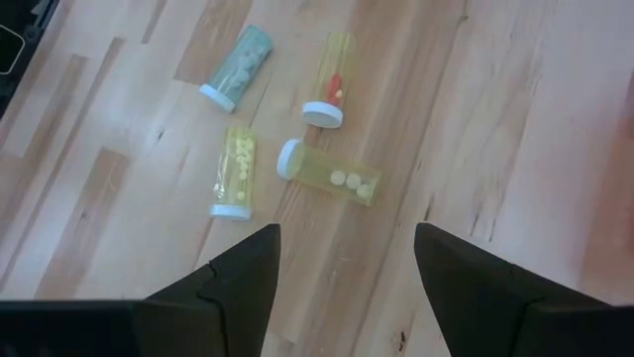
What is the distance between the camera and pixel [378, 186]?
about 8.1 in
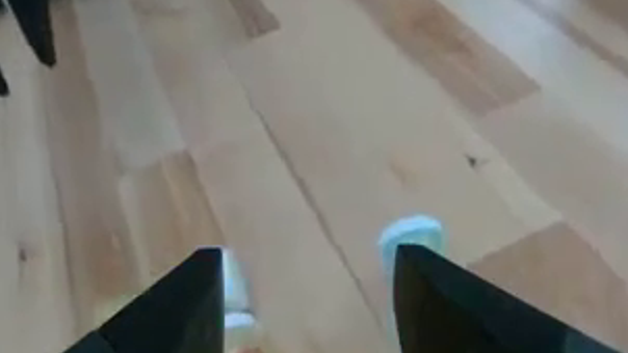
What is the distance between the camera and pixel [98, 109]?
about 16.7 in
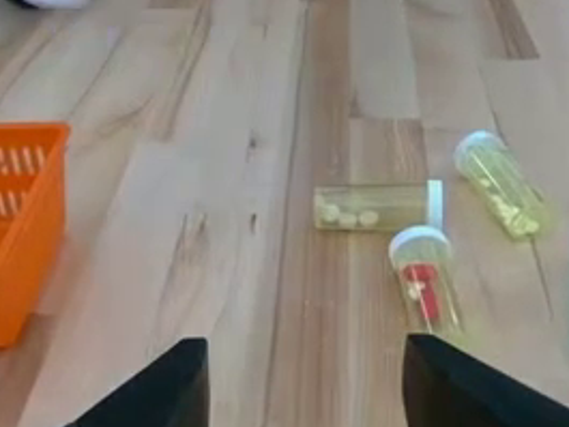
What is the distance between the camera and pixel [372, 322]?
about 12.0 in
